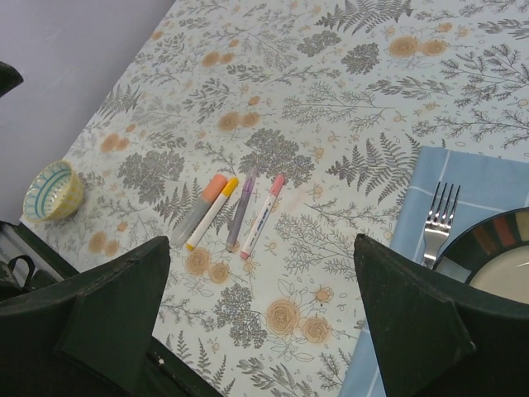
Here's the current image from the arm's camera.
To centre the small yellow bowl at (55, 193) in the photo, should the small yellow bowl at (55, 193) be slid right or left, as seen from the camera? right
To push the small yellow bowl at (55, 193) off the farther of the photo's left and right edges, which side of it do I poke, right or left? left
